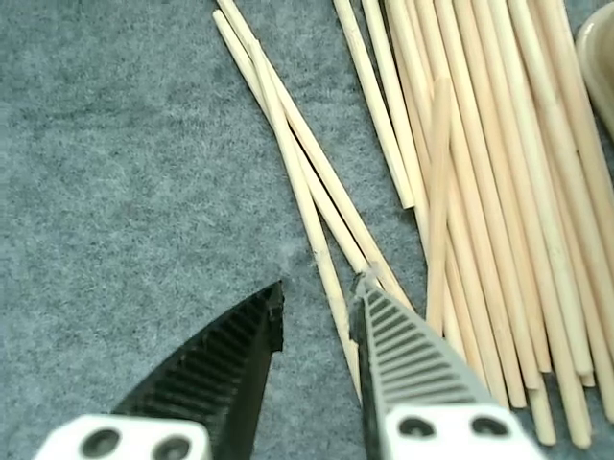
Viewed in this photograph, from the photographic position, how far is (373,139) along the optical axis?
0.163 metres

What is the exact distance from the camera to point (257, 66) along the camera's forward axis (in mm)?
163

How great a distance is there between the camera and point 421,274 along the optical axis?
15.9cm

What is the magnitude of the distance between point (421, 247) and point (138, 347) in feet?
0.388

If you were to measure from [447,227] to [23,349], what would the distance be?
179 mm

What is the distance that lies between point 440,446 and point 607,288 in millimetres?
105

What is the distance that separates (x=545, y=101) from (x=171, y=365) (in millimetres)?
141

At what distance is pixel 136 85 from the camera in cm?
17.9

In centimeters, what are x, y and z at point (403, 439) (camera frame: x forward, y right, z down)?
(7.3, 1.6, 3.5)

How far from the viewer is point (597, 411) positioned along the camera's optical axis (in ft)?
0.486

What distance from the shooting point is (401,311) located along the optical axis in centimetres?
11.4

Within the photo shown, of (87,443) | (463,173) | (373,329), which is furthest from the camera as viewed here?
(463,173)

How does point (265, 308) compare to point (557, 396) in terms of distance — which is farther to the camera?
point (557, 396)

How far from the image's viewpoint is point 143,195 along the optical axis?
17.7 centimetres

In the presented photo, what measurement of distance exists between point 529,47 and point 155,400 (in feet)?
0.505

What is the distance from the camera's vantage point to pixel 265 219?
168 mm

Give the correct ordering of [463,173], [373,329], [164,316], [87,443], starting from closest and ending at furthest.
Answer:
1. [87,443]
2. [373,329]
3. [463,173]
4. [164,316]

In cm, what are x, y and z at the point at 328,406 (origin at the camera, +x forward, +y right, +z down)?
(16.3, 0.8, 6.6)

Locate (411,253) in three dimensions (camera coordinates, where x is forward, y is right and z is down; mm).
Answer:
(160, 38, 9)

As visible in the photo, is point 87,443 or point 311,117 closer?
point 87,443

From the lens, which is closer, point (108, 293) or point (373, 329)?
point (373, 329)

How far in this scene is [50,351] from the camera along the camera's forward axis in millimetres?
181

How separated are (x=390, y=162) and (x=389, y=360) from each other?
3.21 inches
